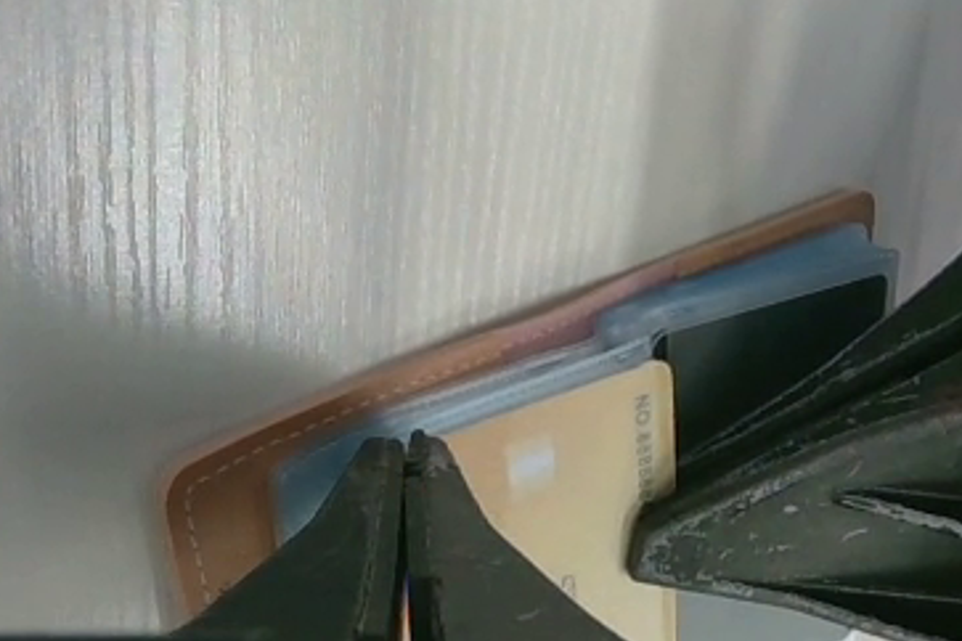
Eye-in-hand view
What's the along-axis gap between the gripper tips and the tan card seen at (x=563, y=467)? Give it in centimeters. 0.9
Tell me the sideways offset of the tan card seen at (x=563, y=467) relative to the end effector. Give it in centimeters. 2.5 right
